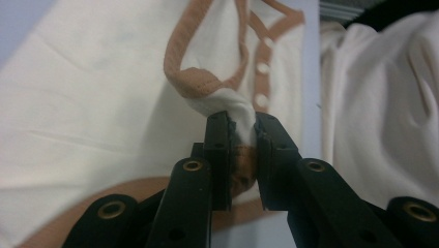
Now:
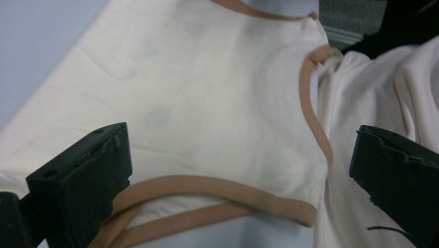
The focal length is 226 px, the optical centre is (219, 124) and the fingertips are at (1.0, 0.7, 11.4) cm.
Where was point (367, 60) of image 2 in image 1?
[373, 33]
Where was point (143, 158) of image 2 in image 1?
[116, 161]
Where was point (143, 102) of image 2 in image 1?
[116, 95]
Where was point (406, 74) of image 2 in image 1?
[424, 45]
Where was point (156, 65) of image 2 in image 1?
[130, 51]
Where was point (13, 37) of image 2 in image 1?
out of view
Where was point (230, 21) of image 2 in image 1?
out of view
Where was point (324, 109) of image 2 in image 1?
[328, 91]
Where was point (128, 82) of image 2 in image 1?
[98, 72]
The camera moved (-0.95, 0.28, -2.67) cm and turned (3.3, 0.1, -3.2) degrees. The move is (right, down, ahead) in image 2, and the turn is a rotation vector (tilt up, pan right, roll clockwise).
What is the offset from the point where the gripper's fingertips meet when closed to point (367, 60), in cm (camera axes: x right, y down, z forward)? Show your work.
Match in image 1: (373, 33)
Lens distortion: small
Without the rotation = (373, 33) rotated by (-3.3, -0.1, 3.2) degrees = (374, 56)
Disparity in x = 374 - 367 = 7 px, too small to triangulate
Depth by eye ≈ 28.6 cm
Right of the camera ≈ 18.9 cm
Down from the camera ≈ -8.2 cm
Offset = (right, down, depth) - fingertips = (18.9, -8.2, 28.6) - (1.0, 0.7, 11.4) = (17.9, -8.9, 17.2) cm
Between the fingers? no
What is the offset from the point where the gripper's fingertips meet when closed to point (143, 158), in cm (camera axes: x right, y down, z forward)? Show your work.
Match in image 1: (116, 161)
Lens distortion: small
Without the rotation = (116, 161) rotated by (-3.3, -0.1, 3.2) degrees = (112, 169)
Disparity in x = 112 - 143 = -31 px
Pixels from centre = 112 - 219 = -107 px
Depth = (focal length · move right - pixels from centre · move ahead) / disparity = (226 · (-0.95) - (-107) · (-2.67)) / (-31) = (-214.7 - 285.69) / (-31) = -500.39 / (-31) = 16.1 cm
Right of the camera = (x - centre x) · depth / focal length = (143 - 219) · 16.1 / 226 = -5.4 cm
Down from the camera = (y - centre y) · depth / focal length = (158 - 124) · 16.1 / 226 = 2.4 cm
Offset = (right, down, depth) - fingertips = (-5.4, 2.4, 16.1) - (1.0, 0.7, 11.4) = (-6.4, 1.7, 4.7) cm
Between the fingers? no
